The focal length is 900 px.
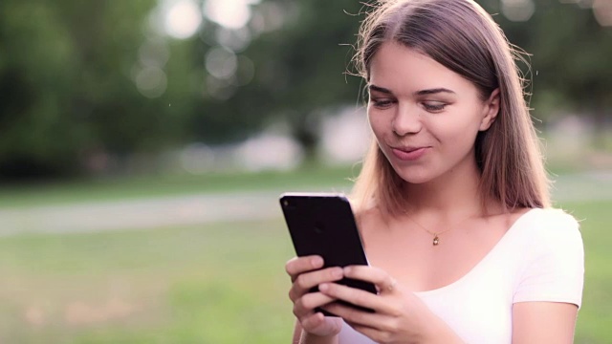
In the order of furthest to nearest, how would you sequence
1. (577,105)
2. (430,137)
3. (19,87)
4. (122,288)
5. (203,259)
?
(577,105) > (19,87) > (203,259) > (122,288) > (430,137)

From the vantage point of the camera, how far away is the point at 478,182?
2.32m

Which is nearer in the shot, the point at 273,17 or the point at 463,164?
the point at 463,164

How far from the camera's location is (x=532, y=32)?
37.5 metres

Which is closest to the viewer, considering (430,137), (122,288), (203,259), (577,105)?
(430,137)

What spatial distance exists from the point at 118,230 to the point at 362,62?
12751 millimetres

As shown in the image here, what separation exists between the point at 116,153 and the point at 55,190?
9112 millimetres

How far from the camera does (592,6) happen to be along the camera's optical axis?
35.8 metres

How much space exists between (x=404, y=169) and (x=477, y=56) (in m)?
0.31

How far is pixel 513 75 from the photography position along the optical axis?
2.21 meters

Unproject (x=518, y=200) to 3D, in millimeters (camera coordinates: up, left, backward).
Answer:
(-70, -528, -2234)

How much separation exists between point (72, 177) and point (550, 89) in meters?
20.0

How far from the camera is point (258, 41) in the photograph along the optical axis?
43969 mm

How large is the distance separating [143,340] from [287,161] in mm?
41019

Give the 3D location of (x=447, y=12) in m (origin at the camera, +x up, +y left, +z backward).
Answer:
(0.38, -0.33, -2.12)

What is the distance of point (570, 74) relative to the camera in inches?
1417

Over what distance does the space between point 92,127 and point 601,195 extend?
73.5 feet

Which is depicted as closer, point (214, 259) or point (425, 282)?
point (425, 282)

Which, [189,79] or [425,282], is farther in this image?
[189,79]

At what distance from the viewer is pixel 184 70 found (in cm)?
3884

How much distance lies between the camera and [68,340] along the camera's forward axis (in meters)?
6.84

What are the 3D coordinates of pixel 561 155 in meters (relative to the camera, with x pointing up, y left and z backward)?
(0.70, -10.66, -37.50)

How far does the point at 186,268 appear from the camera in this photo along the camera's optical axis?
1018 cm
